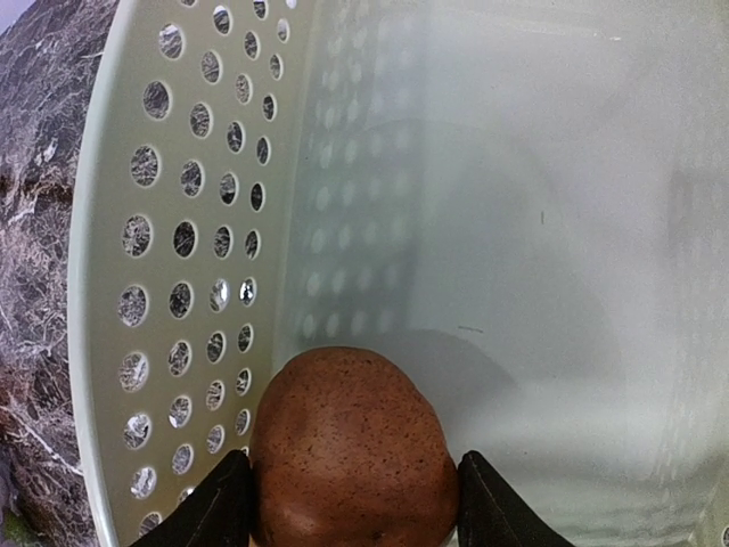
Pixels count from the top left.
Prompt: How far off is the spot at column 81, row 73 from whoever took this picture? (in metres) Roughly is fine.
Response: 0.17 m

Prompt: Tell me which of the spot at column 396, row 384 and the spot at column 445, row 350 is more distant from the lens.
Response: the spot at column 445, row 350

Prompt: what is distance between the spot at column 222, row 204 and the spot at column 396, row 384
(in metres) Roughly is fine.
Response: 0.07 m

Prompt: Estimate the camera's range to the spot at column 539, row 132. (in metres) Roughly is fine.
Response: 0.11 m

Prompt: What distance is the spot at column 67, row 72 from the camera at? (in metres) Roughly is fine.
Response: 0.18 m

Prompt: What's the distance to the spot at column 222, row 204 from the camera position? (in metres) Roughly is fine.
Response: 0.10 m

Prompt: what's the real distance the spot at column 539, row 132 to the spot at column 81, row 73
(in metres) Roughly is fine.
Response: 0.24 m

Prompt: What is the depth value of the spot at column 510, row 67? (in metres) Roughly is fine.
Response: 0.11 m

